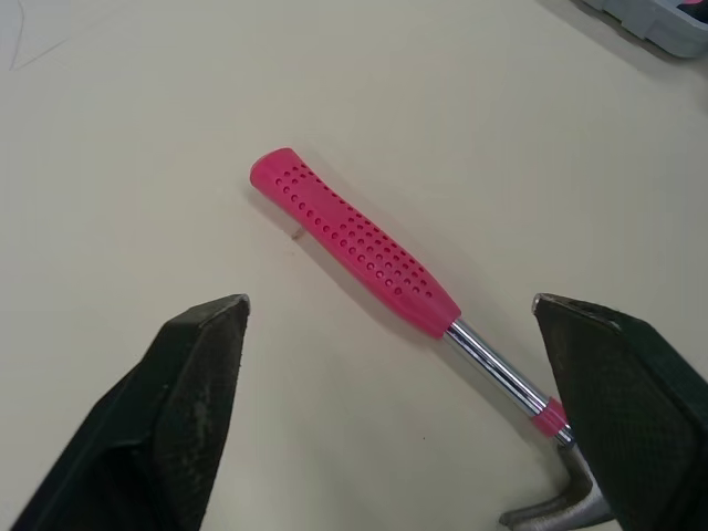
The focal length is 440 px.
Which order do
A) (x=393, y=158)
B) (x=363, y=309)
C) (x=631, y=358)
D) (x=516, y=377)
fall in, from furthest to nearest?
1. (x=393, y=158)
2. (x=363, y=309)
3. (x=516, y=377)
4. (x=631, y=358)

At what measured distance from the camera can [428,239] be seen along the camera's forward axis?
7.22 inches

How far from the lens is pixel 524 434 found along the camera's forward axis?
0.505ft

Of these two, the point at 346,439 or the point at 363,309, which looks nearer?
the point at 346,439

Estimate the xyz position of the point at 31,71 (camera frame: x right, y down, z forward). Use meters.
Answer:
(-0.170, -0.102, 0.225)

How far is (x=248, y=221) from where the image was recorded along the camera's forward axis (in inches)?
7.44

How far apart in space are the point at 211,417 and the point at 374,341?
100 mm

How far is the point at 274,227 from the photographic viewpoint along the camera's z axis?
0.615 ft

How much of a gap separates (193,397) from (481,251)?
140mm

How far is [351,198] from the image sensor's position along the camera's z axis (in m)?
0.19

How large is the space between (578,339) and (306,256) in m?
0.12

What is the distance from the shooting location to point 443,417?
158 mm

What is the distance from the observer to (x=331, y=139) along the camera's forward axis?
20.2cm

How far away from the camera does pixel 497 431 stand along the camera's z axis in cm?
15.5

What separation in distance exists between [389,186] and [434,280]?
53 millimetres

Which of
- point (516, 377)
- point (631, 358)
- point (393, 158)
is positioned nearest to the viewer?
point (631, 358)

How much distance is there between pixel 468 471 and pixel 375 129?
148 mm

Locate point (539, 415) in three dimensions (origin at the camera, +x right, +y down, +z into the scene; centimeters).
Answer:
(6.3, 5.1, 14.9)

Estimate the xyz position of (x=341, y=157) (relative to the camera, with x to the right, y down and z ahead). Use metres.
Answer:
(-0.007, -0.049, 0.199)

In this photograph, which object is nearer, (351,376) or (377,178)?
(351,376)

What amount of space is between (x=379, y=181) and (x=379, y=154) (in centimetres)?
1.4

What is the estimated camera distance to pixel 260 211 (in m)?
0.19

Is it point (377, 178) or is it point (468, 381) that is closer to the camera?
point (468, 381)
